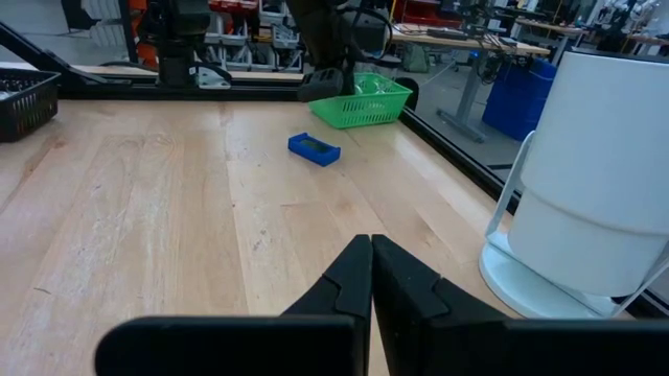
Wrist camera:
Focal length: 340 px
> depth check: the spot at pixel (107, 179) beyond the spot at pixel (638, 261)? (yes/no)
yes
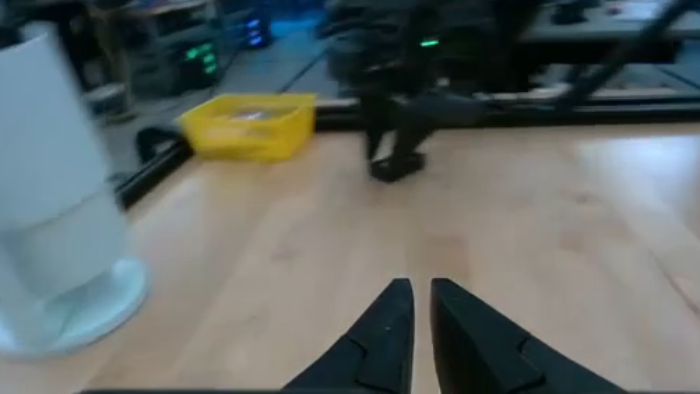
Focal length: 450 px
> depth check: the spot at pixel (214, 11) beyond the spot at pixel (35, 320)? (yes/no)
yes
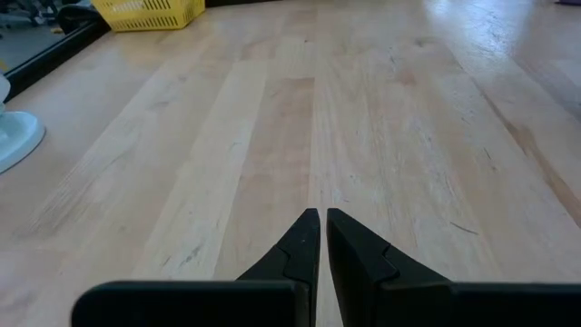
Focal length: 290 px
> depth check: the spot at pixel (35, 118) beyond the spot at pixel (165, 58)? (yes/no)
no
